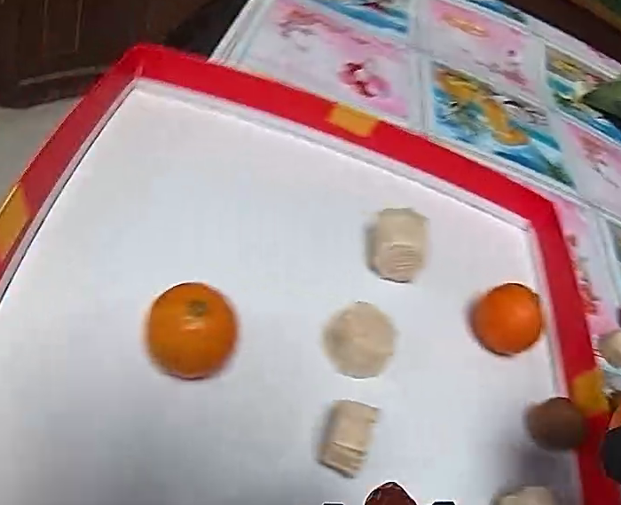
Is there a brown round fruit in view? Yep.
I'd like the distance from the camera to the red-rimmed white tray at pixel (237, 80). (Unit: centimetres) Round it. Write numbers in words. Twenty-nine centimetres.
How far away does the spot at (242, 485) sit from the point where this was shot (centimetres)? Round it. Write numbers in words. Seventeen centimetres.
I want to know how far the spot at (561, 410) is from the camera. (Unit: centimetres) Round it. Write numbers in words. Twenty-two centimetres.
